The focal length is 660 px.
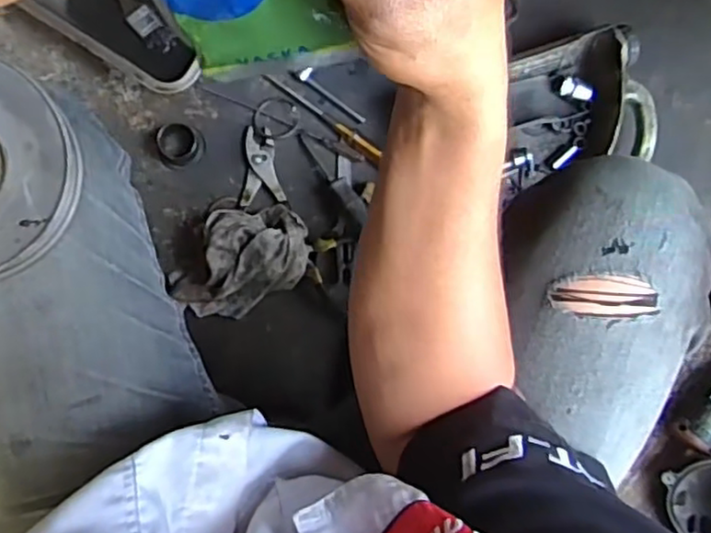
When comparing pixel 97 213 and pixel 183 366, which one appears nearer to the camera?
pixel 97 213

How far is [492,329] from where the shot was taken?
0.385m

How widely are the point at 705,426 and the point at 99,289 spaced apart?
2.457 ft

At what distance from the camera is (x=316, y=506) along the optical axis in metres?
0.356

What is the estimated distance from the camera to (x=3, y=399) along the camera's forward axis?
0.418m

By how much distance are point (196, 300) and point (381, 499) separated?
0.511m

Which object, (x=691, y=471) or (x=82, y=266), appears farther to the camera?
(x=691, y=471)

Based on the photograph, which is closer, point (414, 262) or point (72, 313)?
point (414, 262)

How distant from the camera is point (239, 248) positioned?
767 millimetres

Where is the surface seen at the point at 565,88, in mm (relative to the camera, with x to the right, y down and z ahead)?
(276, -235, 855)

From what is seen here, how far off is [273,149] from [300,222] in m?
0.116

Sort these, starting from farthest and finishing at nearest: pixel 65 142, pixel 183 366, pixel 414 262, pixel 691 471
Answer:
pixel 691 471, pixel 183 366, pixel 65 142, pixel 414 262

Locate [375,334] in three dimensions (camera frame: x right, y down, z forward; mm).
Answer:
(12, 40, 381)

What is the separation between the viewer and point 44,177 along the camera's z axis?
1.266 ft

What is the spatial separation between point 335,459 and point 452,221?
0.205m

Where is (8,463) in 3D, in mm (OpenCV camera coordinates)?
(-223, 127, 432)

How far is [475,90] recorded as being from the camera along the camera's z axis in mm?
287

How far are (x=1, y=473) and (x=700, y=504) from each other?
80.3 centimetres

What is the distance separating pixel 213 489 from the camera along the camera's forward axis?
0.392 m

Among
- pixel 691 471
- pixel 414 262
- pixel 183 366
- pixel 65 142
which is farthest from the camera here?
pixel 691 471

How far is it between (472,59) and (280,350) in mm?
629

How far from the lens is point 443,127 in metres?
0.308

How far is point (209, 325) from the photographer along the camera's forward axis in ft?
2.777
